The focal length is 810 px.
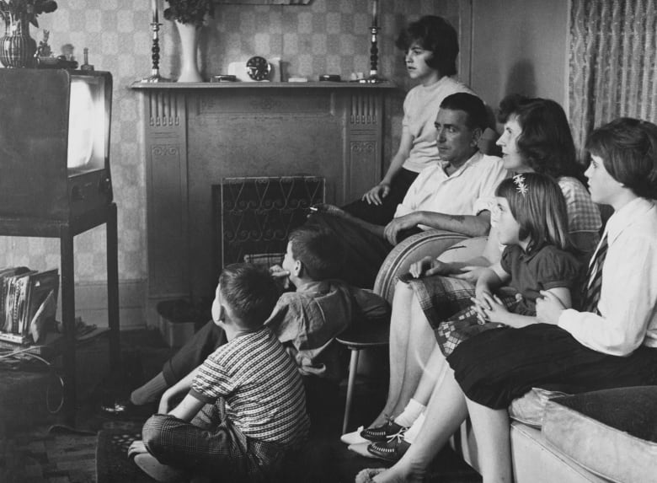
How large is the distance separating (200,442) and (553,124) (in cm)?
161

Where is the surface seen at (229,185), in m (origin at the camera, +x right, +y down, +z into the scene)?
(-0.54, -0.31, 4.48)

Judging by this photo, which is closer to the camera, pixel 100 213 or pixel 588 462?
pixel 588 462

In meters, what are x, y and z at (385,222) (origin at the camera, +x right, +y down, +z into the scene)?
(0.27, -0.09, 3.88)

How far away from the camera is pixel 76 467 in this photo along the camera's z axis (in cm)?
266

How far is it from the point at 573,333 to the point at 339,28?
2923 millimetres

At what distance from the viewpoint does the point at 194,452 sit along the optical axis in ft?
7.62

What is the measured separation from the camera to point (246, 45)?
4.46 metres

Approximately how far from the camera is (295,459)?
240 cm

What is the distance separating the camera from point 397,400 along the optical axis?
277 centimetres

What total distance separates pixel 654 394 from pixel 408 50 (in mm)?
2558

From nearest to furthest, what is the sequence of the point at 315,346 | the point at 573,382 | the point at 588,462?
the point at 588,462, the point at 573,382, the point at 315,346

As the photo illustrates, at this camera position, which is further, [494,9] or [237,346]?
[494,9]

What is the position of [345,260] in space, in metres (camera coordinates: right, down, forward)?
(0.07, 0.08, 3.44)

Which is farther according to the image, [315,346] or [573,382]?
[315,346]

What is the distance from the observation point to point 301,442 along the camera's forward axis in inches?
95.9

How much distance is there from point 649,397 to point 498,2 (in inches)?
117

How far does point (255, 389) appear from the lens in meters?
2.33

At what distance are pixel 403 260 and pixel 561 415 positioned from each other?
4.05 ft

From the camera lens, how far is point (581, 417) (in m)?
1.81

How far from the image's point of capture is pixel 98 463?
8.53 ft

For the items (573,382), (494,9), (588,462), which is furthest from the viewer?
(494,9)

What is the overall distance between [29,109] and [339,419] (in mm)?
1631
